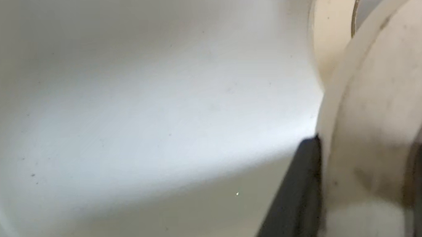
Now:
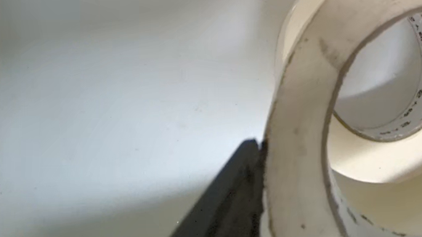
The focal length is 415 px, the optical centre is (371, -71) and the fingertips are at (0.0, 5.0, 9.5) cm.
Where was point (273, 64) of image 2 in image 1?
[306, 40]
